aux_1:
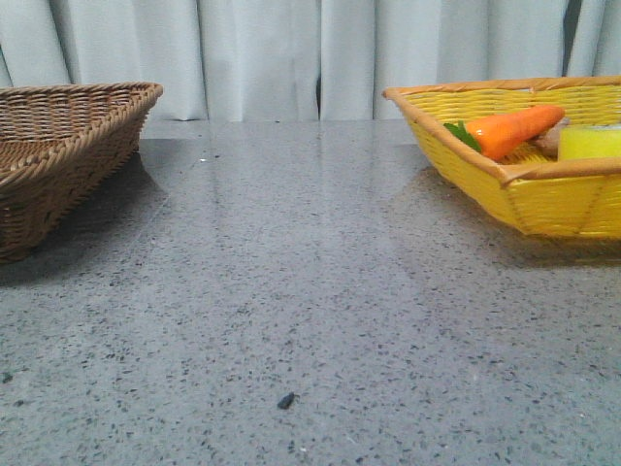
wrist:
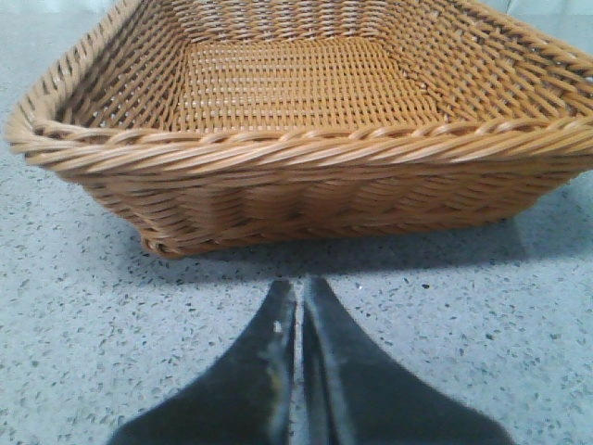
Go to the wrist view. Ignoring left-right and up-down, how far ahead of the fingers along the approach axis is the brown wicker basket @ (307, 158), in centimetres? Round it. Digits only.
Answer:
5
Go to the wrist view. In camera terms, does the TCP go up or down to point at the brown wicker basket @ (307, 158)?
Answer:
up
